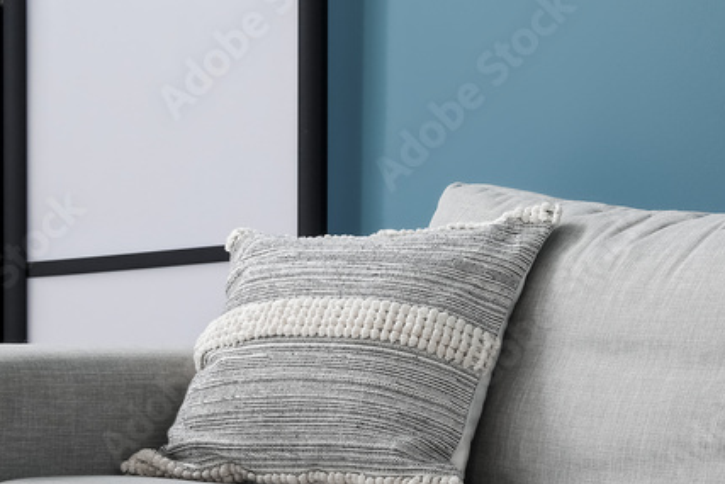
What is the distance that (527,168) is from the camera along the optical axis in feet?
11.1

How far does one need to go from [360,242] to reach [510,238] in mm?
218

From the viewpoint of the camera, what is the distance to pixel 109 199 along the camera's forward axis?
3.75 metres

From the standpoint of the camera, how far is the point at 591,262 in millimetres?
2771

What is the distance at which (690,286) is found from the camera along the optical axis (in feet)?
8.52

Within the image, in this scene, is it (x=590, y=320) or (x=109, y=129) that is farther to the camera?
(x=109, y=129)

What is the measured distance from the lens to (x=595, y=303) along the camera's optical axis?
2.71 meters

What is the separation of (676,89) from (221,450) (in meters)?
0.91

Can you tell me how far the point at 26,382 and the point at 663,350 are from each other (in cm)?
89

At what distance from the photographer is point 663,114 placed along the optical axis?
3141mm

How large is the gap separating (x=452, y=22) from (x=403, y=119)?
0.21 metres

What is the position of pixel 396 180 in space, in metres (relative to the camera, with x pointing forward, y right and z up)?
(3.65, 0.06, 0.11)

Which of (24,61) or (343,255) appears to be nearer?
(343,255)

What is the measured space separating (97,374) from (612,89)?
0.93 metres

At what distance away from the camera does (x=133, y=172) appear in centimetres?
375

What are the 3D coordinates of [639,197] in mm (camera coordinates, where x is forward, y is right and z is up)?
(3176, 429, 68)

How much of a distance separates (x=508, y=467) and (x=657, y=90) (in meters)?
0.73

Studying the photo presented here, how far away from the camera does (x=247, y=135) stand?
3.71 meters

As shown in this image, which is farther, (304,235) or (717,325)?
(304,235)

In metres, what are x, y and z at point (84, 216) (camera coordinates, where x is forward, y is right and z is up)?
(3.76, -0.51, 0.05)

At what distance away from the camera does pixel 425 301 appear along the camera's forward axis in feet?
9.05
